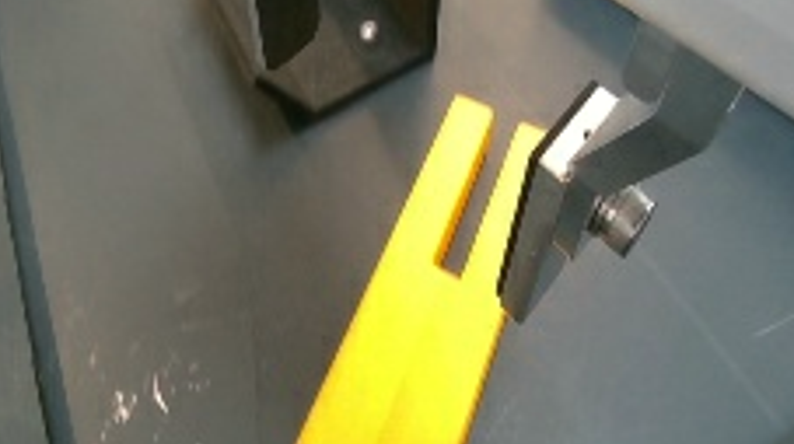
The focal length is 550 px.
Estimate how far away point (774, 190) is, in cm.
26.1
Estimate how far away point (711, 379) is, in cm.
21.9
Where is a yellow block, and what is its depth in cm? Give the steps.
Pixel: (386, 435)
Edge pixels: (363, 299), (496, 343)
Apparent size = sqrt((496 - 363)^2 + (343 - 299)^2) = 140 px
Real size ≈ 5.3 cm
Depth = focal length * real size / apparent size = 550 * 5.3 / 140 = 20.8 cm
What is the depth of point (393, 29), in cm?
30.9
